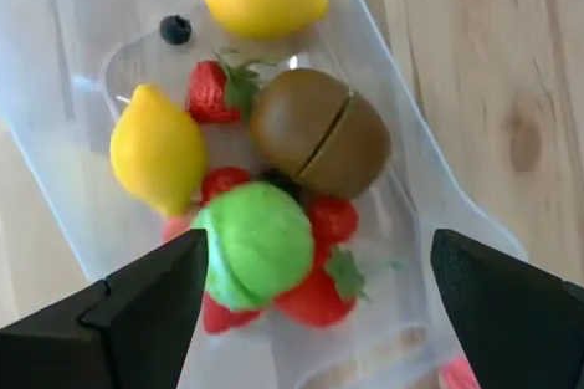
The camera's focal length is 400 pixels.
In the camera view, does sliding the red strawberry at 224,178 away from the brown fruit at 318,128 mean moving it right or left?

left

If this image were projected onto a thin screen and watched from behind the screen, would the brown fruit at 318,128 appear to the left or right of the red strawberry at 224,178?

left

